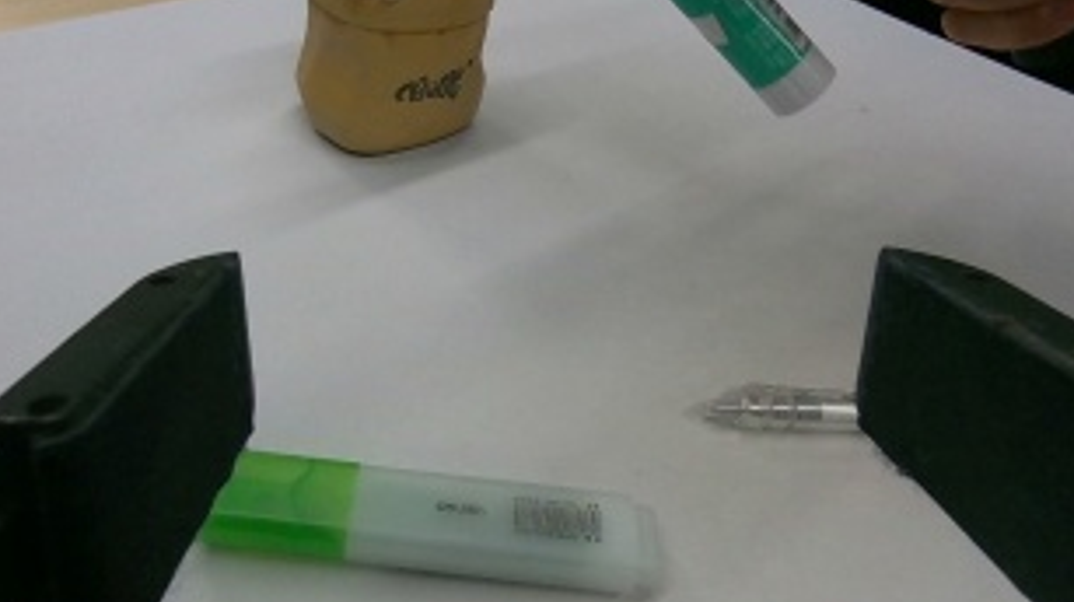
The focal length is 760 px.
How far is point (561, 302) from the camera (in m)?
0.281
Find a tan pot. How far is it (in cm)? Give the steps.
Pixel: (390, 75)
Opposite edges: (305, 31), (479, 48)
Span in pixels = √((479 - 305)² + (48 - 31)²) = 175 px
Physical span ≈ 7.3 cm
Distance = focal length · physical span / span in pixels = 760 · 7.3 / 175 = 31.7 cm
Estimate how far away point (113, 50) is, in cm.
37.2
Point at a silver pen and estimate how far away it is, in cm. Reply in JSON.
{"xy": [760, 404], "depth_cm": 25.4}
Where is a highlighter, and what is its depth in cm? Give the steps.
Pixel: (309, 505)
Opposite edges: (429, 573), (441, 475)
Span in pixels = √((441 - 429)² + (573 - 475)²) = 99 px
Physical span ≈ 2.4 cm
Distance = focal length · physical span / span in pixels = 760 · 2.4 / 99 = 18.4 cm
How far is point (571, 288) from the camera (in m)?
0.287
